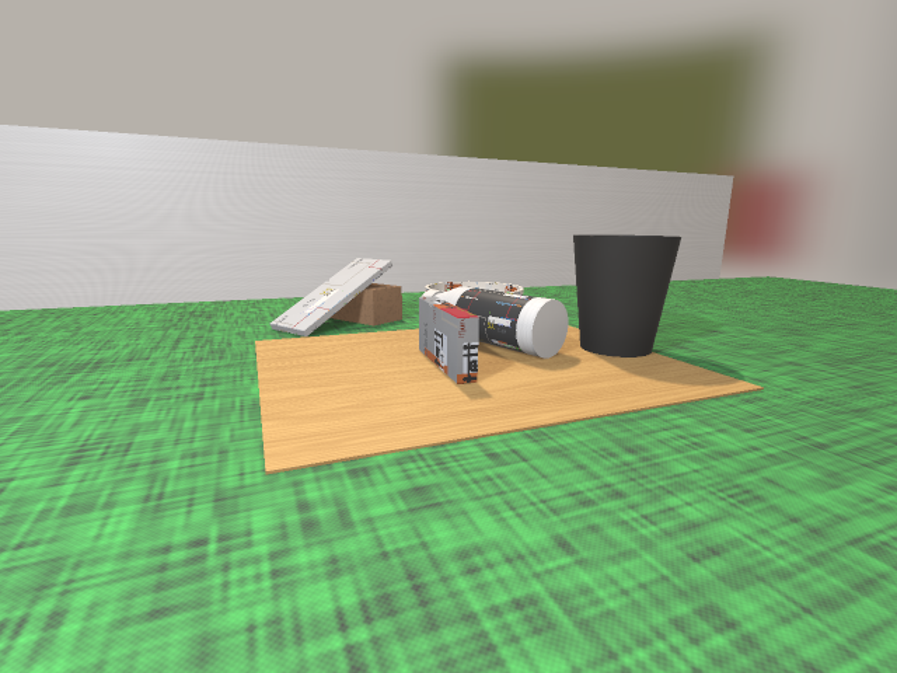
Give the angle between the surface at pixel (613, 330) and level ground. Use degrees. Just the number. 82
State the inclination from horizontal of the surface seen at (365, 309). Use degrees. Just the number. 90
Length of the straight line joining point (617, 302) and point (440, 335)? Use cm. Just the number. 14
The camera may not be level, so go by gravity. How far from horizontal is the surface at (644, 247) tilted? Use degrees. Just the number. 82
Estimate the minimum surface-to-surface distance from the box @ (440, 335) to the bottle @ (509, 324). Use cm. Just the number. 3
